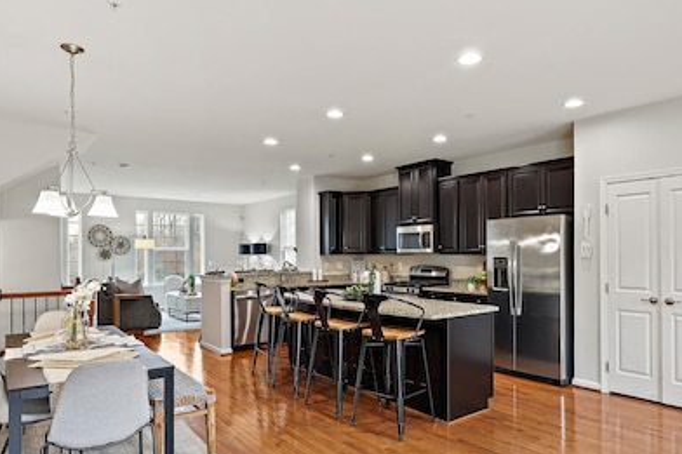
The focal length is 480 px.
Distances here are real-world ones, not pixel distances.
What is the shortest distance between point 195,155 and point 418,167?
3.15 m

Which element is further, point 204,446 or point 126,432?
point 204,446

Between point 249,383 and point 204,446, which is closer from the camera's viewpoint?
point 204,446

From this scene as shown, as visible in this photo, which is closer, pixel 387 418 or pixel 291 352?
pixel 387 418

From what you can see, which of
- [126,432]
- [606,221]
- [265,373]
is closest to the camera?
[126,432]

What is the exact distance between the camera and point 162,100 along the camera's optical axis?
4.24 metres

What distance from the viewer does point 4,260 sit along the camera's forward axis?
647cm

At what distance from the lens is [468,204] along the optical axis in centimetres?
624

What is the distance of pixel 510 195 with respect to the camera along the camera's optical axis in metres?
5.67

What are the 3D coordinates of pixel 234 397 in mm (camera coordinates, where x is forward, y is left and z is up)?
(4448, 1007, -1620)

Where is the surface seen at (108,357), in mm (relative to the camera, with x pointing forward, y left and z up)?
(2631, 1278, -725)

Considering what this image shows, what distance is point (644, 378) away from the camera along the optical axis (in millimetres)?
4145

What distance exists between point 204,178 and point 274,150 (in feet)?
9.66

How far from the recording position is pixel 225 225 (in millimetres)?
12856

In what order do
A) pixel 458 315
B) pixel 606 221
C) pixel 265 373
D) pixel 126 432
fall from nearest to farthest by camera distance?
pixel 126 432 → pixel 458 315 → pixel 606 221 → pixel 265 373

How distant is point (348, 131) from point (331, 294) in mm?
1803

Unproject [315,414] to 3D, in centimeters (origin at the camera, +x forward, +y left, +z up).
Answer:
(393, 21, -159)

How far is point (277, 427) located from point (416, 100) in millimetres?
2968

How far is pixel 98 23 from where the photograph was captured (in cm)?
286

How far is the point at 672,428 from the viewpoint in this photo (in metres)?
3.47

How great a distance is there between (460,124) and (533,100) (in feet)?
2.99

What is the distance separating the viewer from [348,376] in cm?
463

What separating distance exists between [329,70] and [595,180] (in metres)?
2.86
